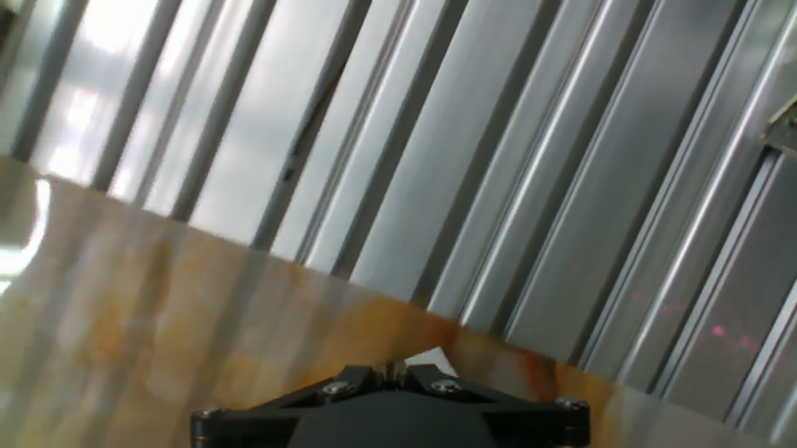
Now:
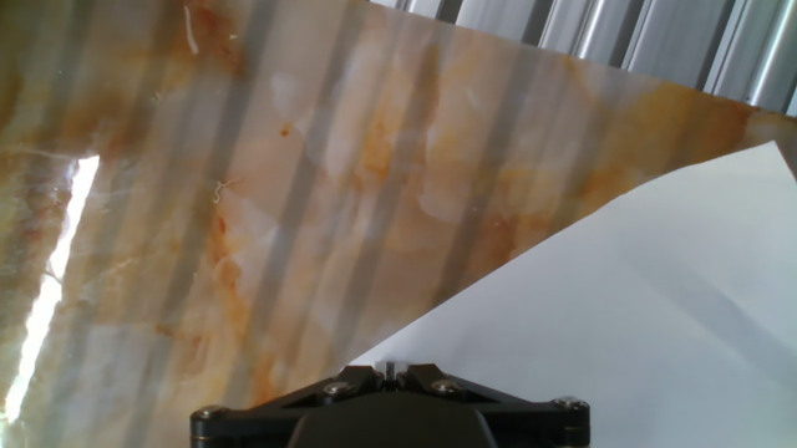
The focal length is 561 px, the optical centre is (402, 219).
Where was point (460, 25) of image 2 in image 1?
[192, 226]
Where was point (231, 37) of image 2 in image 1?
out of view
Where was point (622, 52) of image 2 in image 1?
[344, 263]
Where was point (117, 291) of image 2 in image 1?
out of view
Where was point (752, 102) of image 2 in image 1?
[462, 323]
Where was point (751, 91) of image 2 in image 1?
[463, 315]
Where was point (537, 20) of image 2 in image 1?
[267, 226]
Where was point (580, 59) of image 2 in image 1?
[305, 267]
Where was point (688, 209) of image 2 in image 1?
hidden
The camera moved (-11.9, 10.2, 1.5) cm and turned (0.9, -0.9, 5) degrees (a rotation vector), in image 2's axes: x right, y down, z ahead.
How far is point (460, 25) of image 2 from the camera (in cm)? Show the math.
In image 1: (192, 226)
Lens distortion: small
Without the rotation = (192, 226) rotated by (-0.9, 0.9, -5) degrees = (204, 253)
Shift in x = 204 - 460 = -256 px
Pixels from centre = 204 - 402 = -198 px
Depth = (focal length * move right - pixels from centre * move ahead) / shift = (561 * (-11.9) - (-198) * 1.5) / (-256) = (-6675.9 - (-297)) / (-256) = -6378.9 / (-256) = 24.9 cm
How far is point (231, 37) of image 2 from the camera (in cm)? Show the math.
In image 1: out of view, so can't triangulate
Depth by eye ≈ 25.5 cm
